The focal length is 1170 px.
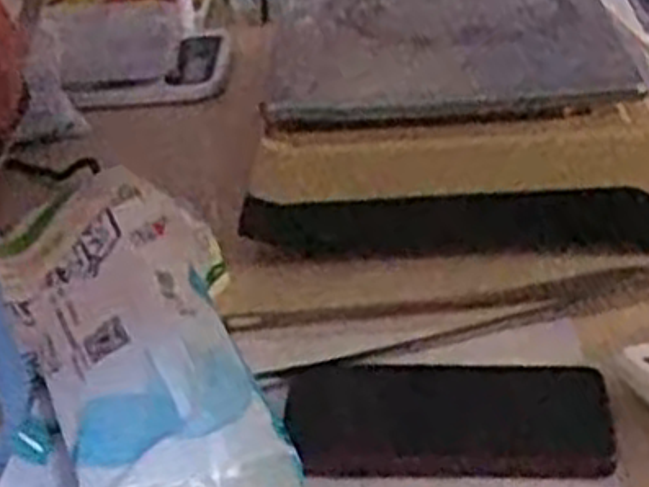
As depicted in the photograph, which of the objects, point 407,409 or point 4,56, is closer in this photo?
point 407,409

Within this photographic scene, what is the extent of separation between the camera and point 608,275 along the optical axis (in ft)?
2.345

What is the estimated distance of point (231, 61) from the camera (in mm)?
1127

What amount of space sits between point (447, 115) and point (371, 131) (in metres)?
0.048

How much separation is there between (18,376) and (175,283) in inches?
4.79

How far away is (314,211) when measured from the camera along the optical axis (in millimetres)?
739

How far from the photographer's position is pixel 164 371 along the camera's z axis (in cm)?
55.9

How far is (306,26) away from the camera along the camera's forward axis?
0.816m

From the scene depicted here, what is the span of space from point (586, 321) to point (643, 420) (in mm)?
109

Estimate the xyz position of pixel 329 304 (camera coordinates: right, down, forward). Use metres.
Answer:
(0.003, 0.037, 0.720)

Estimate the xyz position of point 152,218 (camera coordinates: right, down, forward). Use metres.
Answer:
(-0.105, -0.016, 0.729)

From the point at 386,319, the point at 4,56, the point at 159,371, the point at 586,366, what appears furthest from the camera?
the point at 4,56

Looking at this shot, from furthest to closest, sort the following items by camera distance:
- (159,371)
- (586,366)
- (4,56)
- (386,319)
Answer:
(4,56)
(386,319)
(586,366)
(159,371)

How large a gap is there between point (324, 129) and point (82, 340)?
0.710 ft

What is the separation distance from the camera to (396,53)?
0.772 m

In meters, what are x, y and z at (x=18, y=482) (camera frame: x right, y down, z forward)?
(-0.147, 0.115, 0.581)

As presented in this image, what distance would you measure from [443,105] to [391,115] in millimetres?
33

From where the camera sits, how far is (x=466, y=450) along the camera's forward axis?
0.582 m

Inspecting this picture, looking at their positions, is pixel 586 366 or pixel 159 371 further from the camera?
pixel 586 366

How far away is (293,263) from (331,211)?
0.133 feet

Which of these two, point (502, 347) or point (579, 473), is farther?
point (502, 347)

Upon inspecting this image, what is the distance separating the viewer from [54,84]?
0.945 m

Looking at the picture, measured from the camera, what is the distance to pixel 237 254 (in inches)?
29.14
